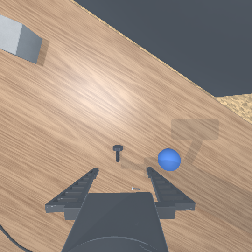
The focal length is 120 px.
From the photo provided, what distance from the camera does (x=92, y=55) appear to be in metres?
0.215

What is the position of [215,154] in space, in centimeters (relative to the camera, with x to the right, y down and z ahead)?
(17.6, 5.8, 23.8)

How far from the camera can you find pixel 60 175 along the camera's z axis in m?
0.253

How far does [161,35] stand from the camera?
0.674m

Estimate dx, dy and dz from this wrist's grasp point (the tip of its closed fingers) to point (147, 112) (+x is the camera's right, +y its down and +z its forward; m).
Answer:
(0.046, -0.083, 0.063)

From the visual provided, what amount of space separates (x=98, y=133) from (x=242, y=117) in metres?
1.249

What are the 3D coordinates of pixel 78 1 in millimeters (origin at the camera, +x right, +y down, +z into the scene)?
(-332, -868, 860)

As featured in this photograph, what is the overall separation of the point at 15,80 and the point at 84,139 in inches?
6.42

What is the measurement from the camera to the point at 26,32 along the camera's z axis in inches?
7.19

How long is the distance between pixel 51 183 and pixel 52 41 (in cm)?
27.3

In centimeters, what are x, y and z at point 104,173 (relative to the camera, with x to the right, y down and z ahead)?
(-4.3, 9.9, 25.0)

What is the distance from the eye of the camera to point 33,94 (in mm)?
228

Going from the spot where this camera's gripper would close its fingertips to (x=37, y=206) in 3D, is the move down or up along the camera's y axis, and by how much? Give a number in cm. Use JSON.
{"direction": "down", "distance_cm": 11.7}

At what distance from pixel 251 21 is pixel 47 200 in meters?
0.750

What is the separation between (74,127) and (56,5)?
208mm

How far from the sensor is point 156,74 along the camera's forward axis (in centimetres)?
21.8

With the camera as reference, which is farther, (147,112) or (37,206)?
(37,206)

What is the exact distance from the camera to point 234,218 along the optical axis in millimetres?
259

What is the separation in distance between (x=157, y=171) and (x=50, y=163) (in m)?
0.220

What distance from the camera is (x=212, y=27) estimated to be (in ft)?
1.529

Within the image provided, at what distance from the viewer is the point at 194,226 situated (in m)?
0.265
